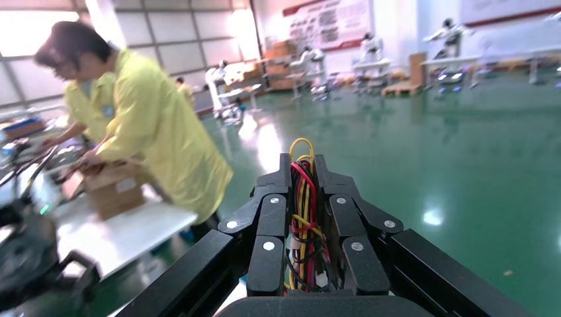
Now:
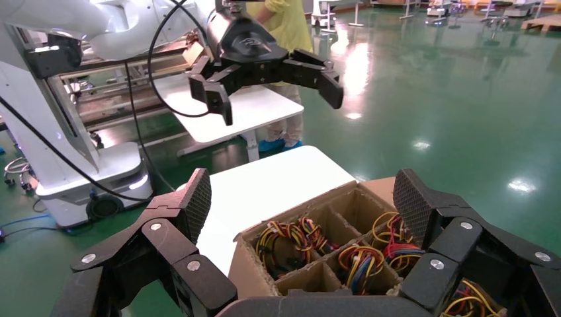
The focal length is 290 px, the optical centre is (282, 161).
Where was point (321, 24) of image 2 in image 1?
[224, 115]
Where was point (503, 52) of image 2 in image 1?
[378, 113]
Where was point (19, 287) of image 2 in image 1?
out of view
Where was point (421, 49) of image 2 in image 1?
[316, 120]
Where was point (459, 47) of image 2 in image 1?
[344, 115]
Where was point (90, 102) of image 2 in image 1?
out of view
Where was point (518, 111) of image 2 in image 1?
[397, 162]
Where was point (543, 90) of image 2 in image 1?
[410, 140]
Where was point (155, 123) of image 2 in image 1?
hidden
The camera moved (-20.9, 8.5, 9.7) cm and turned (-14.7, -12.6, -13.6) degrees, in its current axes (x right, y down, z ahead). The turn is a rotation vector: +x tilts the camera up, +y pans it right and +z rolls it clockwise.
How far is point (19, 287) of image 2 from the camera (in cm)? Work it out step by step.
Match in image 1: out of view, so can't triangulate
Estimated depth ~ 129.3 cm
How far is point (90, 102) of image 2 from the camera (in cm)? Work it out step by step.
Match in image 1: out of view, so can't triangulate
Estimated depth ~ 184.1 cm
